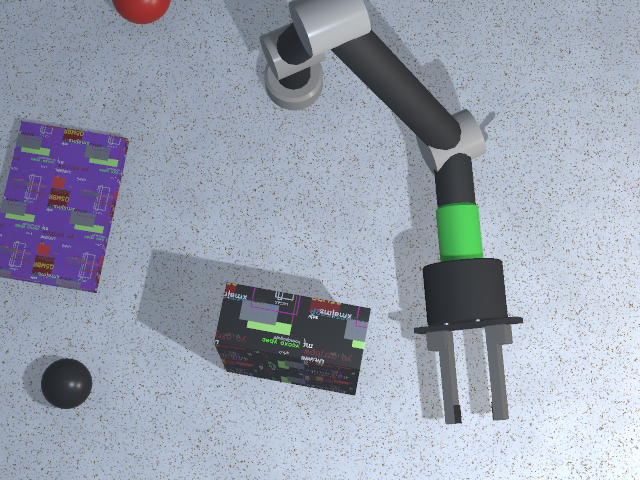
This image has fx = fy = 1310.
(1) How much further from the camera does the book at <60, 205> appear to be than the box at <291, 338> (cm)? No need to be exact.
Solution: 21 cm
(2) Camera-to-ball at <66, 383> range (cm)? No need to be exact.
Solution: 144 cm
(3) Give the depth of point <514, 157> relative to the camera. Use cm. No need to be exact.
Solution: 156 cm
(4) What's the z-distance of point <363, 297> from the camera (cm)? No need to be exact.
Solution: 152 cm
